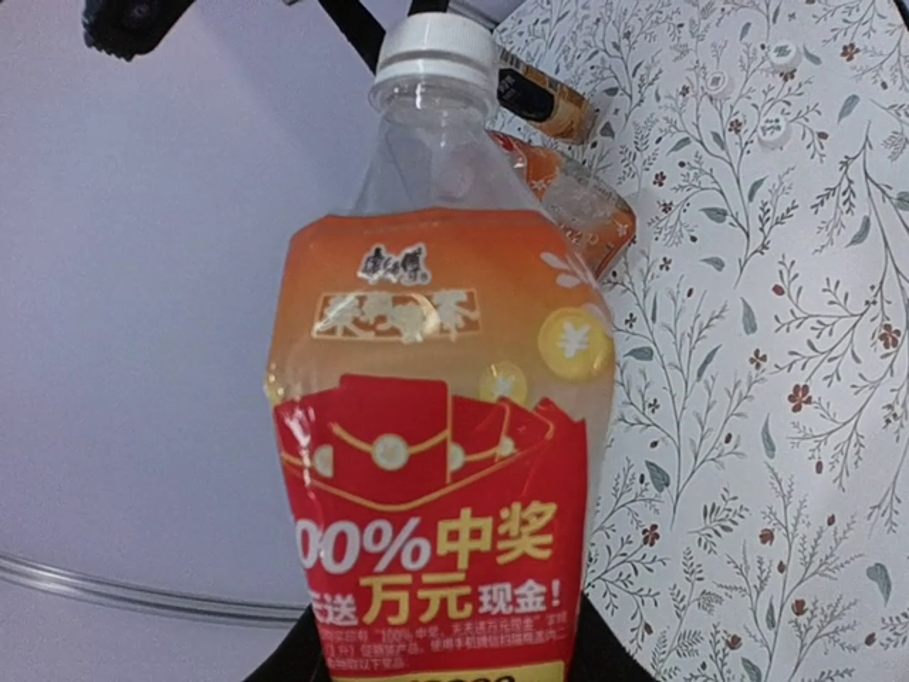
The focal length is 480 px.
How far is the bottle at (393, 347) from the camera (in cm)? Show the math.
True size ≈ 4.8 cm
Edge pixels: (271, 347), (612, 347)
Size in pixels = 612 - 271 = 341 px
Distance from the camera = focal length × true size / size in pixels = 480 × 4.8 / 341 = 6.8 cm
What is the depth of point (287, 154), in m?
0.704
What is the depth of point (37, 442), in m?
0.490
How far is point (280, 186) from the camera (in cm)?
69.6
